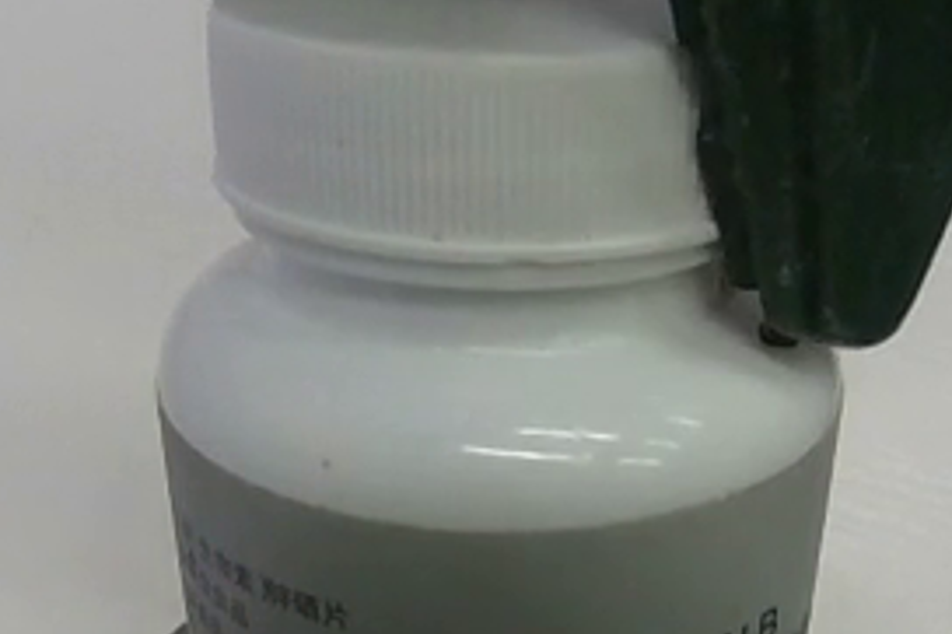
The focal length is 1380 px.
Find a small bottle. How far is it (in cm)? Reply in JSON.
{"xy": [498, 467], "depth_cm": 8.2}
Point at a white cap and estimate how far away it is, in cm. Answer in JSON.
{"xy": [421, 103], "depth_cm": 7.6}
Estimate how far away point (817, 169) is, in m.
0.076
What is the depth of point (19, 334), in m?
0.443
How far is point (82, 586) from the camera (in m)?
0.410
